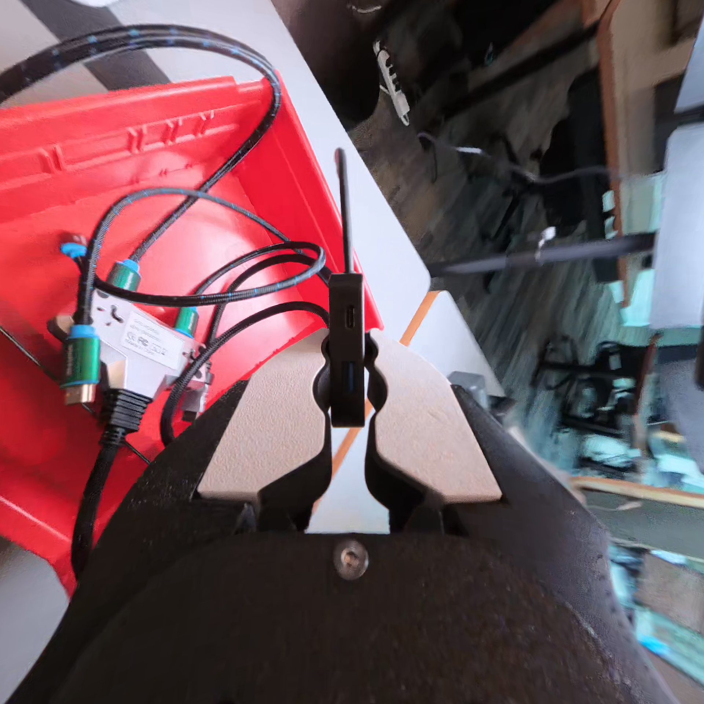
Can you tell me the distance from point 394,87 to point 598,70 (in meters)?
0.719

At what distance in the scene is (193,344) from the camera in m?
0.231

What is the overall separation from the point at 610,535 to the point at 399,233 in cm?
82.5

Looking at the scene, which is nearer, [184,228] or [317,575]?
[317,575]

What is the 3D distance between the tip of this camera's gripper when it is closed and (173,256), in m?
0.209

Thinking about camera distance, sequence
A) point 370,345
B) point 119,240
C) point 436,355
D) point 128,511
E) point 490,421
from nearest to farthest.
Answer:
1. point 128,511
2. point 490,421
3. point 370,345
4. point 119,240
5. point 436,355

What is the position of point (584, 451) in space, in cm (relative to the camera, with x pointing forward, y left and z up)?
(406.1, -319.4, -136.4)

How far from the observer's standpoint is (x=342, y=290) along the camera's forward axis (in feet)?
0.353

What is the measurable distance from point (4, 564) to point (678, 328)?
6529 mm

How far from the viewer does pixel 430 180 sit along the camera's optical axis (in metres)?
1.561

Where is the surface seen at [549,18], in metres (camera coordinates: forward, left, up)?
(1.527, -1.021, 1.722)

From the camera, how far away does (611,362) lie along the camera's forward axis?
2.735m

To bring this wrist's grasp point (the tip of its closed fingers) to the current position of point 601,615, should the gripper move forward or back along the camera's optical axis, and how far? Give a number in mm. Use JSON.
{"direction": "back", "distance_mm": 97}

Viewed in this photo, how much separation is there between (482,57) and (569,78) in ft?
6.666

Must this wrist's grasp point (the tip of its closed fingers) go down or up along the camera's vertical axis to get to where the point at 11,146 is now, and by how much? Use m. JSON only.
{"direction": "up", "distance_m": 0.091}

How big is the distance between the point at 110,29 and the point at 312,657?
0.204 m

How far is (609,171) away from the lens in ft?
3.689

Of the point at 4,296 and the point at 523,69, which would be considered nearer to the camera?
the point at 4,296

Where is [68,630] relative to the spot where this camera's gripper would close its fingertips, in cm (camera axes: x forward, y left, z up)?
(-10.0, 4.1, -5.0)

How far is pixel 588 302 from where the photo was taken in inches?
145.98

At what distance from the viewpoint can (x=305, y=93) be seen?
1.072 feet

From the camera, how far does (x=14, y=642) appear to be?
0.219 metres

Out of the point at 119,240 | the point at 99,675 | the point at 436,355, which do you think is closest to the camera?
the point at 99,675

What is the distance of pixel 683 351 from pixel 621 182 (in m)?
2.288

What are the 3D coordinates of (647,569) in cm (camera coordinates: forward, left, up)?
(145.3, -145.5, -107.3)

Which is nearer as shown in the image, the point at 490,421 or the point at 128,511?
the point at 128,511

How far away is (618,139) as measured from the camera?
1034 millimetres
